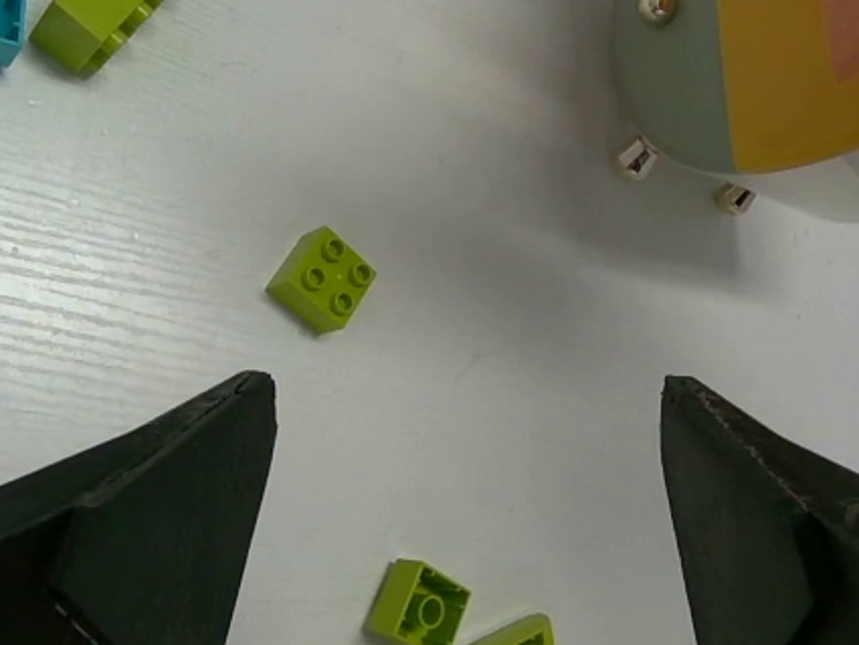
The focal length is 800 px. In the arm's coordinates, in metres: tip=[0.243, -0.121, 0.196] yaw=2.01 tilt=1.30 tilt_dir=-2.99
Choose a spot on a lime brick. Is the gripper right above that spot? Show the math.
Lime brick: at (320, 284)
Spot straight below the gripper: (104, 456)
Gap right in the image ~ 0.066 m
Gap up in the image ~ 0.073 m
Image right, in the arm's axes = (cos(yaw), sin(yaw)) = (cos(2.01), sin(2.01)) = (-0.425, 0.905)
Image up, in the arm's axes = (-sin(yaw), cos(yaw)) = (-0.905, -0.425)
Move = gap right * image right + gap up * image up = 0.066 * (-0.425, 0.905) + 0.073 * (-0.905, -0.425) = (-0.094, 0.029) m
Target = tip + move = (0.243, -0.121) + (-0.094, 0.029) = (0.149, -0.092) m
Distance to move = sqrt((-0.094)**2 + 0.029**2) = 0.098 m
Lined up (within 0.02 m)? 0.098 >= 0.02, so no
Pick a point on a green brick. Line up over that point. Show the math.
Green brick: at (96, 13)
Spot straight below the gripper: (104, 456)
Gap right in the image ~ -0.036 m
Gap up in the image ~ 0.144 m
Image right, in the arm's axes = (cos(yaw), sin(yaw)) = (cos(2.01), sin(2.01)) = (-0.425, 0.905)
Image up, in the arm's axes = (-sin(yaw), cos(yaw)) = (-0.905, -0.425)
Move = gap right * image right + gap up * image up = -0.036 * (-0.425, 0.905) + 0.144 * (-0.905, -0.425) = (-0.115, -0.094) m
Target = tip + move = (0.243, -0.121) + (-0.115, -0.094) = (0.128, -0.215) m
Distance to move = sqrt((-0.115)**2 + (-0.094)**2) = 0.149 m
Lined up already (within 0.02 m)? 0.149 >= 0.02, so no
